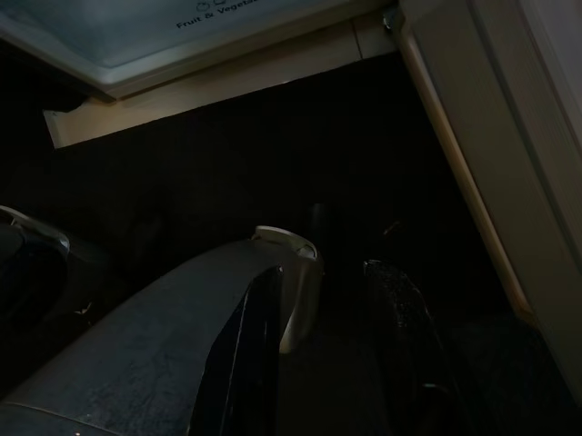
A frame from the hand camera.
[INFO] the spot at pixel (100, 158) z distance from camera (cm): 68
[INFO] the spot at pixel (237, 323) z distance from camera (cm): 8
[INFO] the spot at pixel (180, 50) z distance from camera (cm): 58
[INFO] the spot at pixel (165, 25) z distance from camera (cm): 53
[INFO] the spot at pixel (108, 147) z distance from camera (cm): 68
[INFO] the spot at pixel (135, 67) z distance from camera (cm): 58
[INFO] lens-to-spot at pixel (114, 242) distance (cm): 68
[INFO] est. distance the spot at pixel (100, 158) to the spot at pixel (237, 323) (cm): 70
